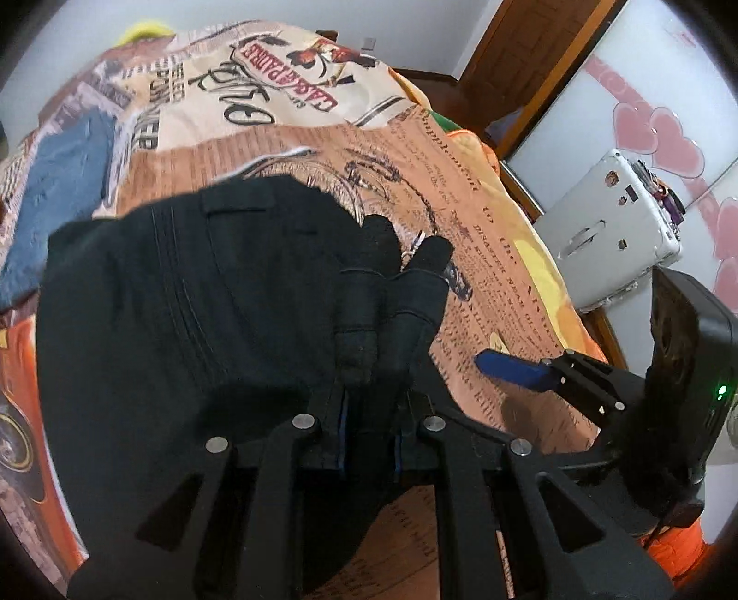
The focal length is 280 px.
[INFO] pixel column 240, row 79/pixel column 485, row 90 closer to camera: pixel column 240, row 79
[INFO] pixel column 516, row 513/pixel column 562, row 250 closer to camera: pixel column 516, row 513
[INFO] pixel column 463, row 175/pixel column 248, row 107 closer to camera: pixel column 248, row 107
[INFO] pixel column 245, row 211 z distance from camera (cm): 16
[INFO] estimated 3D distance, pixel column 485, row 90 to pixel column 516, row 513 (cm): 231
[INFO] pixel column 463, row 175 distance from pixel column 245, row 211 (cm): 28
